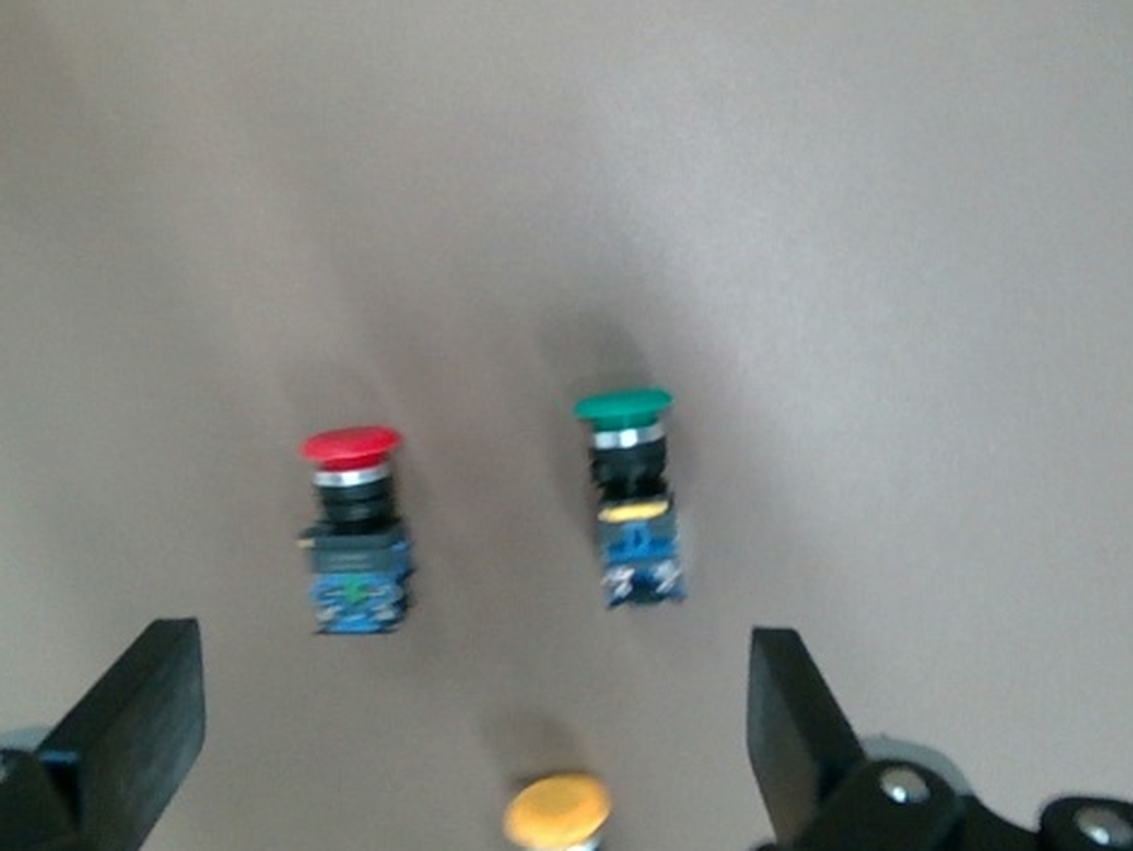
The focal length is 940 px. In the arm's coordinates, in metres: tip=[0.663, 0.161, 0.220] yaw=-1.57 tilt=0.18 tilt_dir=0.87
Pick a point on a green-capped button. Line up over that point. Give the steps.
Green-capped button: pixel (618, 408)
Going straight down, the gripper lands at: (584, 465)
Error right in the image ≈ 0.014 m
Error up in the image ≈ 0.023 m
Image right, in the arm's axes = (cos(yaw), sin(yaw)) = (cos(-1.57), sin(-1.57)) = (0.001, -1.000)
Image up, in the arm's axes = (-sin(yaw), cos(yaw)) = (1.000, 0.001)
Move = error right · image right + error up · image up = 0.014 · (0.001, -1.000) + 0.023 · (1.000, 0.001) = (0.023, -0.014) m
New position = tip + move = (0.663, 0.161) + (0.023, -0.014) = (0.686, 0.147) m
Distance to move = √(0.023² + (-0.014)²) = 0.027 m
Already lined up (within 0.02 m)? 0.027 ≥ 0.02, so no
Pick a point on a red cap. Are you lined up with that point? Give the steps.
Red cap: pixel (350, 449)
Going straight down, the gripper lands at: (584, 465)
Error right in the image ≈ -0.090 m
Error up in the image ≈ 0.007 m
Image right, in the arm's axes = (cos(yaw), sin(yaw)) = (cos(-1.57), sin(-1.57)) = (0.001, -1.000)
Image up, in the arm's axes = (-sin(yaw), cos(yaw)) = (1.000, 0.001)
Move = error right · image right + error up · image up = -0.090 · (0.001, -1.000) + 0.007 · (1.000, 0.001) = (0.007, 0.090) m
New position = tip + move = (0.663, 0.161) + (0.007, 0.090) = (0.670, 0.251) m
Distance to move = √(0.007² + 0.090²) = 0.090 m
Lined up (within 0.02 m)? 0.090 ≥ 0.02, so no
